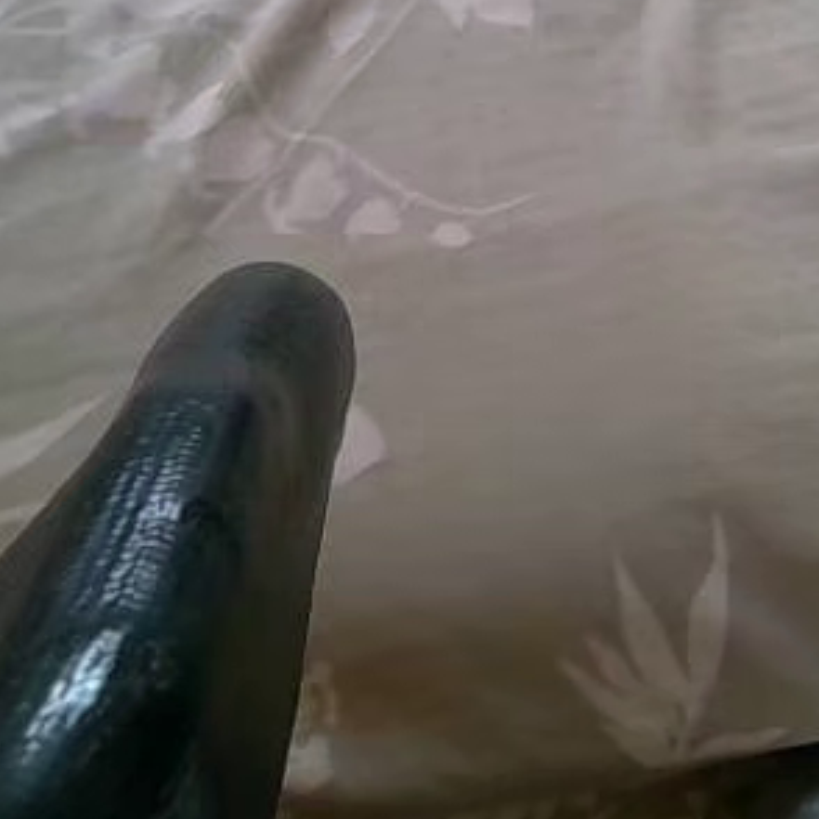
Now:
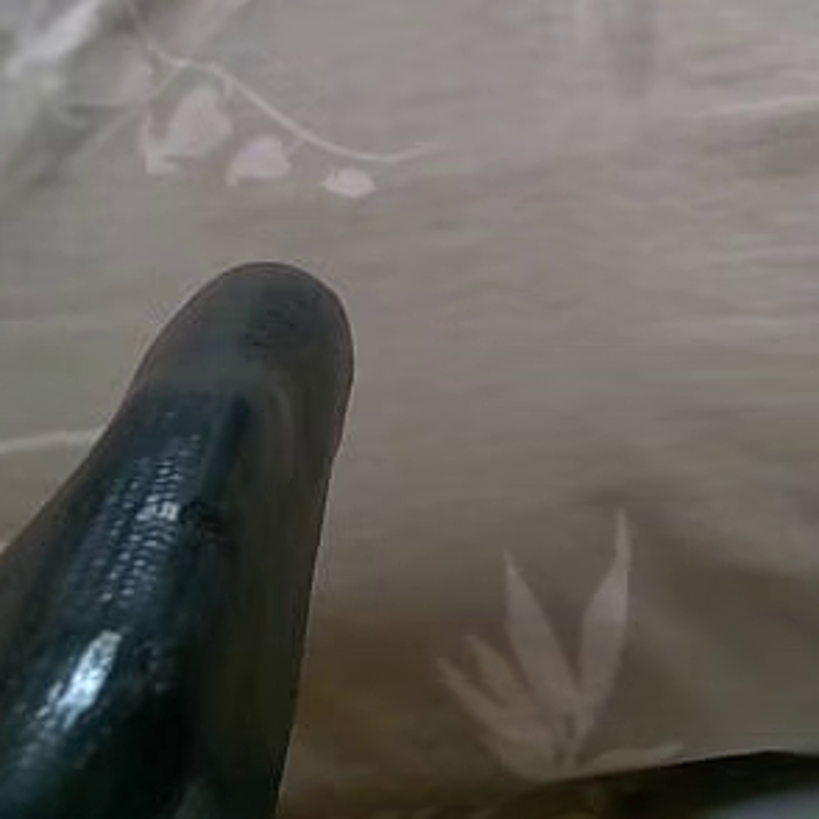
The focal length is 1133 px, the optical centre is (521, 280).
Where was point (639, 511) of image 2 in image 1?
[732, 514]
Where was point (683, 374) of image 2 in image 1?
[763, 390]
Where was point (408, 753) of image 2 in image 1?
[533, 743]
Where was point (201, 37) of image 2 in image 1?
[315, 114]
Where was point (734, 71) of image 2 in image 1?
[791, 117]
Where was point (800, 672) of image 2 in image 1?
out of view
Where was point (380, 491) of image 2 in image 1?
[498, 506]
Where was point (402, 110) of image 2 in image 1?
[496, 168]
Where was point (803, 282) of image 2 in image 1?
out of view
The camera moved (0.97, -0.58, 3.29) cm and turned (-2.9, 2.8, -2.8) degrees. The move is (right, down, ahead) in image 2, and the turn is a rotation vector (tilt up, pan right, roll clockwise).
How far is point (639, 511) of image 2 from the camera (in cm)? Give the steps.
Same point in image 1: (732, 514)
Lens distortion: small
With the camera's turn undone = (732, 514) rotated by (2.9, -2.8, 2.8) degrees = (663, 462)
Disparity in y = 462 - 511 = -49 px
Pixels from centre = 462 - 280 = 182 px
Depth = (focal length * move down - pixels from centre * move ahead) / disparity = (1133 * (-0.58) - 182 * 3.29) / (-49) = (-657.14 - 598.78) / (-49) = -1255.92 / (-49) = 25.6 cm
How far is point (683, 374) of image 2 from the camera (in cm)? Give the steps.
Same point in image 1: (763, 390)
Lens distortion: small
With the camera's turn undone = (763, 390) rotated by (2.9, -2.8, 2.8) degrees = (701, 342)
Disparity in y = 342 - 374 = -32 px
Pixels from centre = 342 - 280 = 62 px
Depth = (focal length * move down - pixels from centre * move ahead) / disparity = (1133 * (-0.58) - 62 * 3.29) / (-32) = (-657.14 - 203.98) / (-32) = -861.12 / (-32) = 26.9 cm
